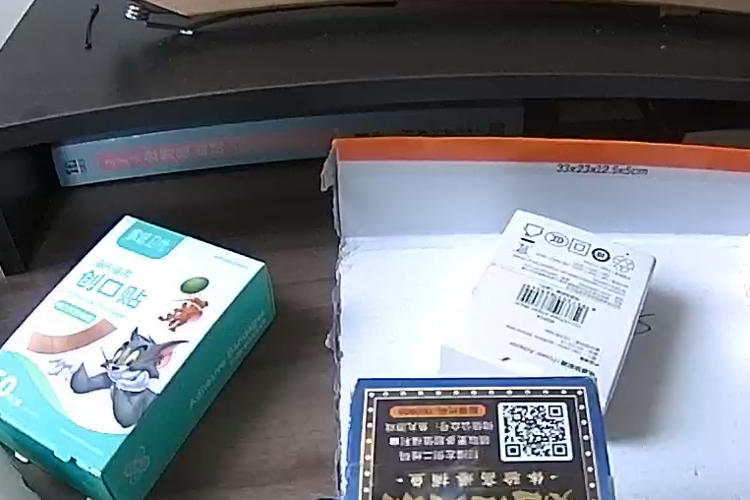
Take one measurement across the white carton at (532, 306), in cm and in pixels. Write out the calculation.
True size ~ 5.8 cm
Edges: (473, 287), (631, 339)
Size in the image = sqrt((631 - 473)**2 + (339 - 287)**2) = 166 px
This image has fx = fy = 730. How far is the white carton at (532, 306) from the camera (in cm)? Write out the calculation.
Distance = focal length * true size / size in the image = 730 * 5.8 / 166 = 25.5 cm
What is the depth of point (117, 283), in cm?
24.0
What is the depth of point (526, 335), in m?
0.244
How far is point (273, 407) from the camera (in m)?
0.251
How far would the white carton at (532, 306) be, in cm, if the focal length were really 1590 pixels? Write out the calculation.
Distance = focal length * true size / size in the image = 1590 * 5.8 / 166 = 55.6 cm
